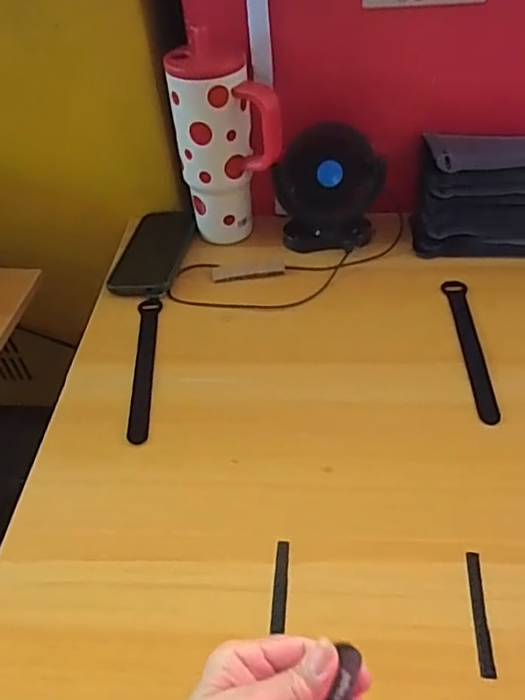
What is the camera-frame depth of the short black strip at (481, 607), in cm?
40.5
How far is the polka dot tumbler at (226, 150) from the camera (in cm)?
65.8
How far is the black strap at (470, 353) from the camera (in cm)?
58.0
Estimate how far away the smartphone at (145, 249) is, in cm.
71.5
